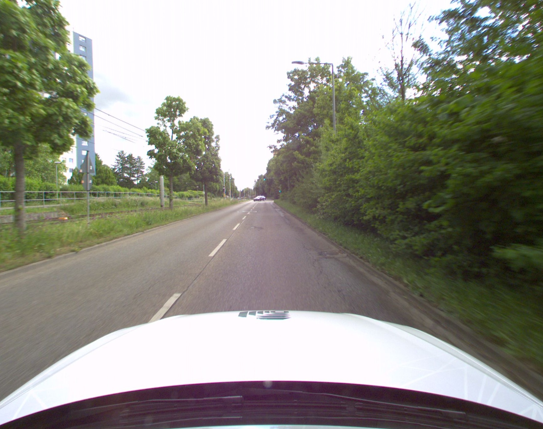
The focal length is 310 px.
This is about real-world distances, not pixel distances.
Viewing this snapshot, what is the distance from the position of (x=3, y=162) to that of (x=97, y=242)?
49.2 meters

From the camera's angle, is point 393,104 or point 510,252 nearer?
point 510,252

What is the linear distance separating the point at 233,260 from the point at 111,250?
4.00m

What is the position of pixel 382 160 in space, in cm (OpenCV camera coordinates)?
(193, -95, 546)

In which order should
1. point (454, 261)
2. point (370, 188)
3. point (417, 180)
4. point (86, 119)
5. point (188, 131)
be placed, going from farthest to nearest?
point (188, 131)
point (86, 119)
point (370, 188)
point (417, 180)
point (454, 261)

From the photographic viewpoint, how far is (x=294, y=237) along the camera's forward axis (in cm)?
1143

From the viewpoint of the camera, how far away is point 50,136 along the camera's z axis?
7576mm

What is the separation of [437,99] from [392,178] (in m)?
1.28

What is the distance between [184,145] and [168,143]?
105cm

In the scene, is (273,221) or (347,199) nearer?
(347,199)

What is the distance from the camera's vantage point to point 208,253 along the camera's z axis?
8.30 m

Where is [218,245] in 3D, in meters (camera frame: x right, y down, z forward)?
(-1.69, 0.93, 9.68)

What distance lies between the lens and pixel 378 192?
7224 millimetres

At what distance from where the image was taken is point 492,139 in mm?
3685

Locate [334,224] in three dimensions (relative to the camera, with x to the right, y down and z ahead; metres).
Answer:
(2.36, 0.34, 11.89)

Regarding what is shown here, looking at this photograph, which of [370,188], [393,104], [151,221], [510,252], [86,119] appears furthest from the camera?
[151,221]

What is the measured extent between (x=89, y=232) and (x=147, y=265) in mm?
4179

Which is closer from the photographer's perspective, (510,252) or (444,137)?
(510,252)

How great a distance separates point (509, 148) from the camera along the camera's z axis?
130 inches

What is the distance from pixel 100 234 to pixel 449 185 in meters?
10.3

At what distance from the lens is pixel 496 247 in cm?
305

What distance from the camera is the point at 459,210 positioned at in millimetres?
4153

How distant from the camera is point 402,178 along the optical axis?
16.9 feet
